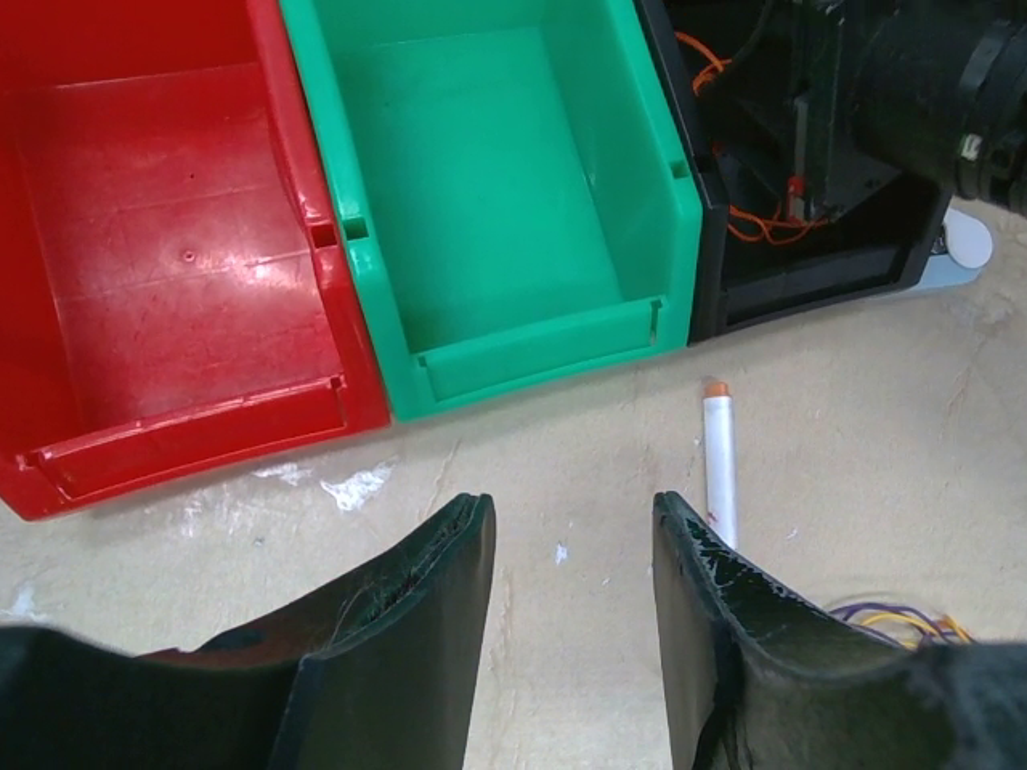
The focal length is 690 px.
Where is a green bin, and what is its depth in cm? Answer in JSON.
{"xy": [519, 201], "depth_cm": 31.0}
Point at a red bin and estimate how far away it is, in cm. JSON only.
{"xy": [145, 353], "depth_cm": 26.5}
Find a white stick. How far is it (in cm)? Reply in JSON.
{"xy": [722, 509], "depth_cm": 30.7}
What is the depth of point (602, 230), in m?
0.313
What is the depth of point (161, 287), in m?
0.270
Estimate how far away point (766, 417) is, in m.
0.325
